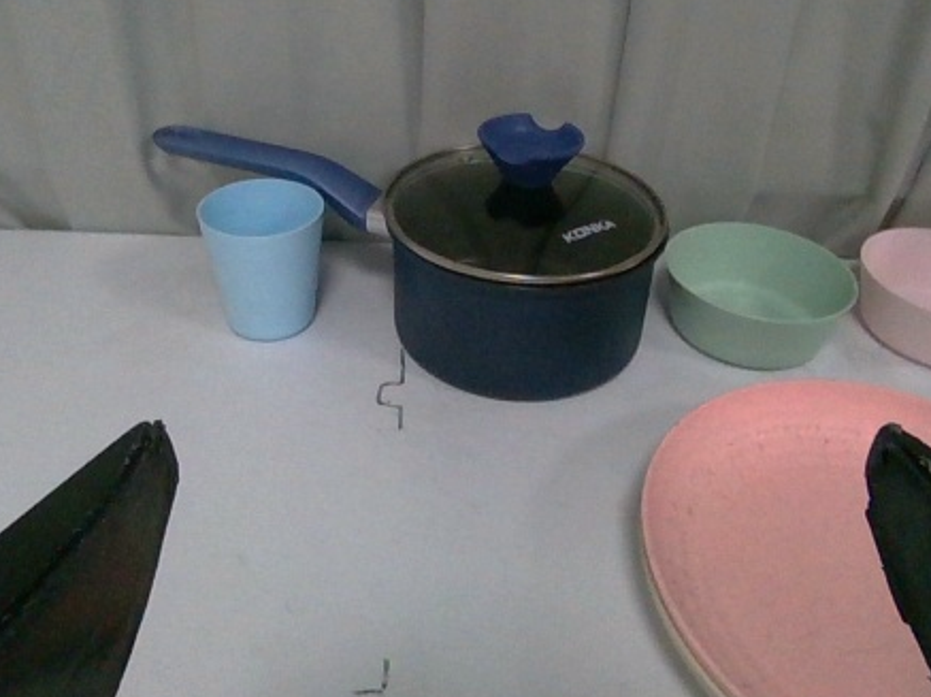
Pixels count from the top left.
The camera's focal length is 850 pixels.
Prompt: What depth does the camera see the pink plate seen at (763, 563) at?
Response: 15.4 in

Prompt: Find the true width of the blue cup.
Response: 2.5 in

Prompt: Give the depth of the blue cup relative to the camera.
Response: 19.6 in

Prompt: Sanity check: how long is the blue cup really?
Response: 4.0 in

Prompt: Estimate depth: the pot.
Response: 17.9 in

